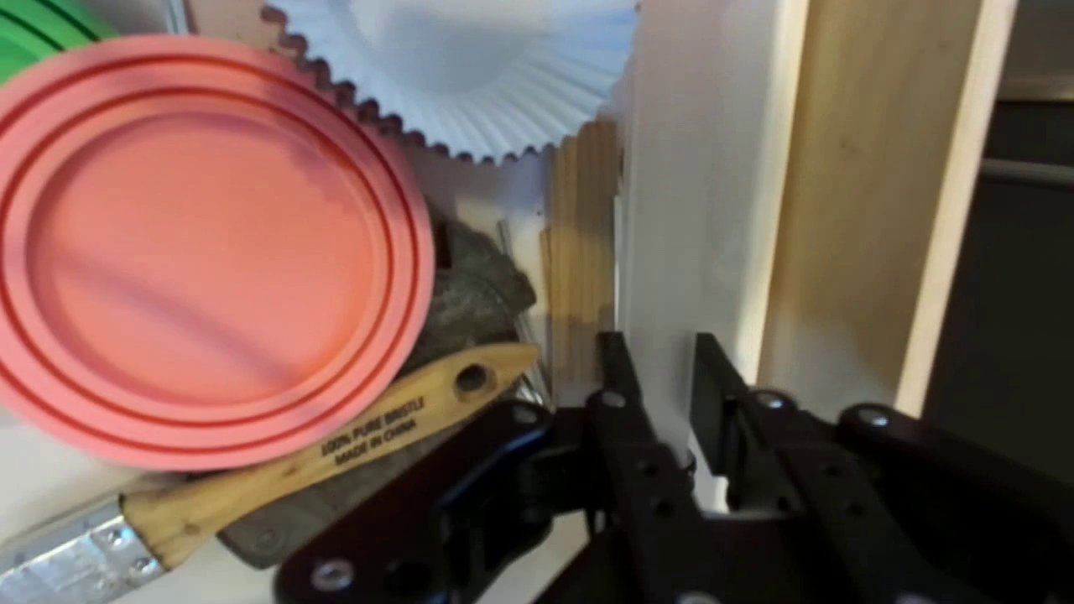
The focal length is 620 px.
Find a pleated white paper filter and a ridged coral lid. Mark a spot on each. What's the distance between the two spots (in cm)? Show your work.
Pleated white paper filter: pixel (471, 91), depth ≈ 14.6 cm
Ridged coral lid: pixel (209, 252), depth ≈ 13.8 cm
Difference in the image plane ≈ 6.9 cm
Depth difference = 14.6 - 13.8 = 0.8 cm
Total distance = √(difference in the image plane² + depth difference²) = √(6.9² + 0.8²) = 6.9 cm
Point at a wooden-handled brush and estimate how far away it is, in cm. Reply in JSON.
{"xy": [335, 456], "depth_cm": 15.4}
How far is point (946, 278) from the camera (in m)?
0.140
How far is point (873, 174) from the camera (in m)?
0.143
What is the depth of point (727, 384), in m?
0.137
